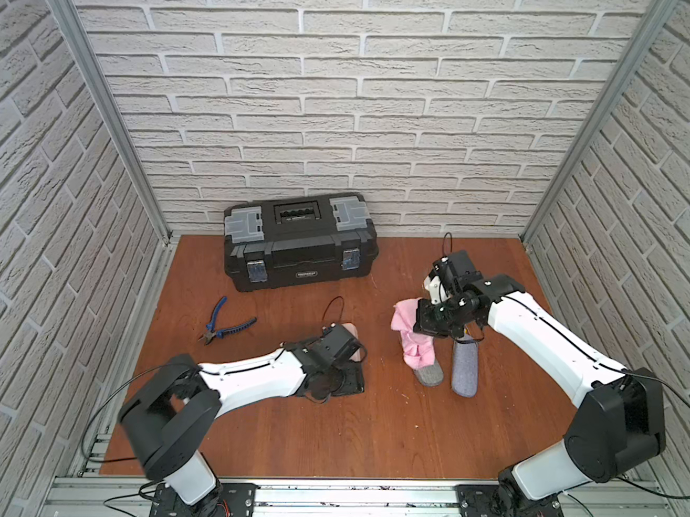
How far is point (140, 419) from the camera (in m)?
0.465
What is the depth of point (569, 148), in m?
1.017
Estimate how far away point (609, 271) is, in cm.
90.6
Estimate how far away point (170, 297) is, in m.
1.082
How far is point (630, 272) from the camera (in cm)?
84.3
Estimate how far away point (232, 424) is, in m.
0.858
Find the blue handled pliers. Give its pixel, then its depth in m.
(210, 334), 0.986 m
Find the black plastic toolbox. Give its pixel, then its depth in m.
(296, 241), 0.974 m
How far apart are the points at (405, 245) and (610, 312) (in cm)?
55.6
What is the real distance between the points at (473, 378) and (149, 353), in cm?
80.5
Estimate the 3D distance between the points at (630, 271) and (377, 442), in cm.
67.5
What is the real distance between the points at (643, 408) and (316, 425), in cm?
59.6
